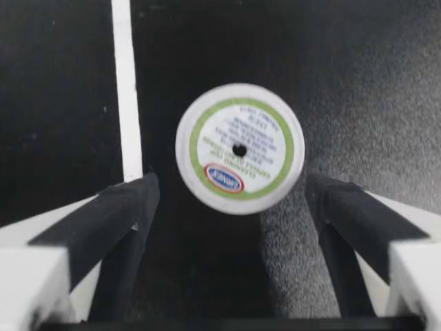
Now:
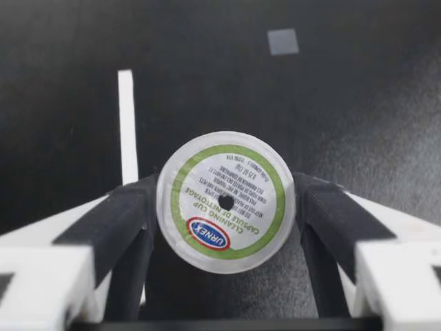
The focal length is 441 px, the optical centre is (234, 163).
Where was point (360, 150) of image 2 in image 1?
[407, 48]
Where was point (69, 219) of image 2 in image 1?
on the gripper
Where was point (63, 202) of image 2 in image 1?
[46, 108]
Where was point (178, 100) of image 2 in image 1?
out of view
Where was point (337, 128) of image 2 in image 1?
[380, 20]
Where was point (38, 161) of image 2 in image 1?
[15, 60]
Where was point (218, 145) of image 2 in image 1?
moved
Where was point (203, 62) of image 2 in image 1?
out of view
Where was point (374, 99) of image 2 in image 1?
out of view
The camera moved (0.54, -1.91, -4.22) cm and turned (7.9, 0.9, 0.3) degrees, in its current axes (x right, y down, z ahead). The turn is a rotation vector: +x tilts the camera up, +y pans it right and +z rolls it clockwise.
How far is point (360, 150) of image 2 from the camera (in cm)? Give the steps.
In image 1: (407, 48)
Lens distortion: small
Without the rotation = (407, 48) rotated by (-7.9, -0.9, -0.3) degrees = (394, 111)
Shift in y = 111 - 150 = -39 px
Pixels from centre = 111 - 163 = -52 px
Depth = (focal length · move down - pixels from centre · move ahead) / shift = (441 · (-1.91) - (-52) · (-4.22)) / (-39) = (-842.31 - 219.44) / (-39) = -1061.75 / (-39) = 27.2 cm
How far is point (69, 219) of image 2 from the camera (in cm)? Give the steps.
In image 1: it moves with the camera, so can't triangulate
Depth ≈ 8.2 cm
